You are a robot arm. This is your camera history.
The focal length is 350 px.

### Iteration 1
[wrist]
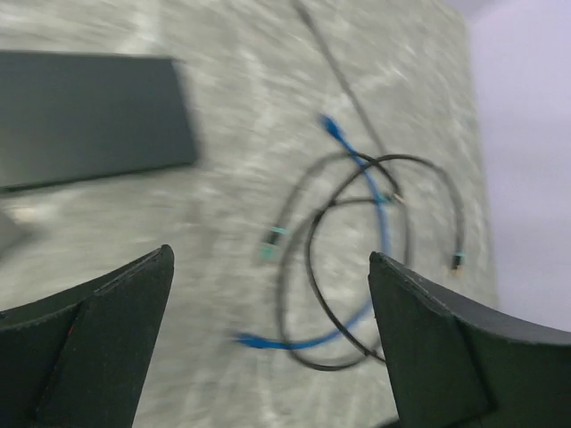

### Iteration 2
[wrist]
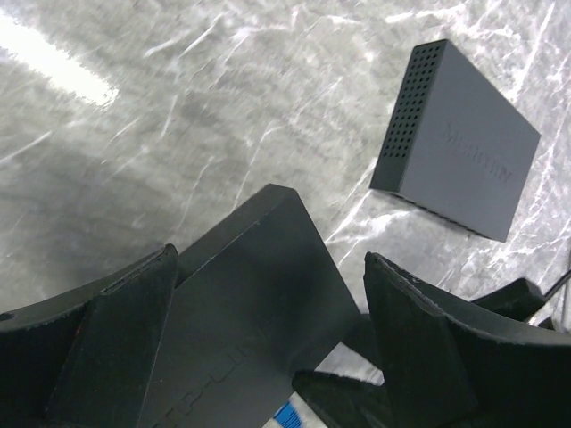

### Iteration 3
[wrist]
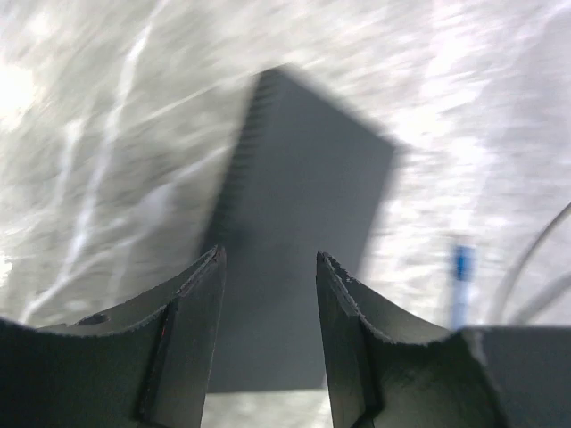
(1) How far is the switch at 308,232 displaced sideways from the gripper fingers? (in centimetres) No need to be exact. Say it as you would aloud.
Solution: right two centimetres
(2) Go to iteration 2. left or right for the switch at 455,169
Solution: right
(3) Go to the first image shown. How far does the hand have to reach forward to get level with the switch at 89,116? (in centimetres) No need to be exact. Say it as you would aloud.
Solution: fifteen centimetres
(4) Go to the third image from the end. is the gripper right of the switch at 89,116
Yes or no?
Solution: yes
